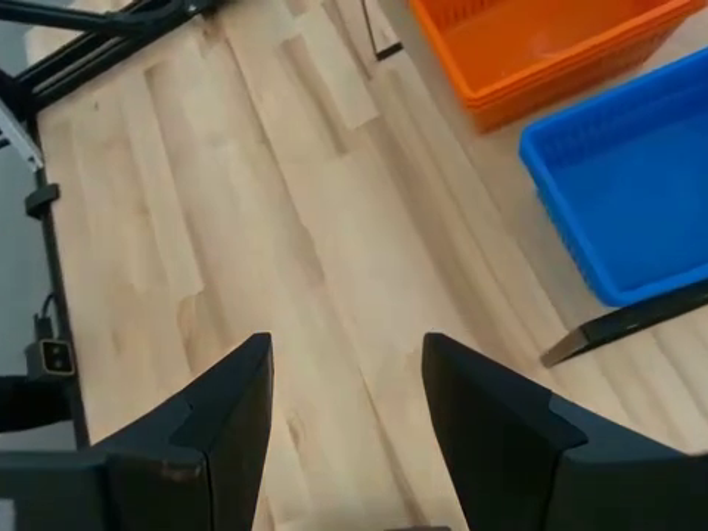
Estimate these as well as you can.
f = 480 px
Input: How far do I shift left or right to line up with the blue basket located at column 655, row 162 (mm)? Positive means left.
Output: -217
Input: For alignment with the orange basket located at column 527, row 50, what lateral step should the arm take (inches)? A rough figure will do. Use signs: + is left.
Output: -6
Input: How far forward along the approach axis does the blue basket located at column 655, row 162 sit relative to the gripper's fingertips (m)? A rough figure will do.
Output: 0.22
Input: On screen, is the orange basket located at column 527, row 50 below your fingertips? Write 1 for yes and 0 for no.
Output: 0
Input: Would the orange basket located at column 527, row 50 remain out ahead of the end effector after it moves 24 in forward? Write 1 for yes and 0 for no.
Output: 0
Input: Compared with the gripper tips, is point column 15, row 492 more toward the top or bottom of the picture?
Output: bottom
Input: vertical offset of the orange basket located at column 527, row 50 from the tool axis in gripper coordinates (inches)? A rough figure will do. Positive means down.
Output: -3
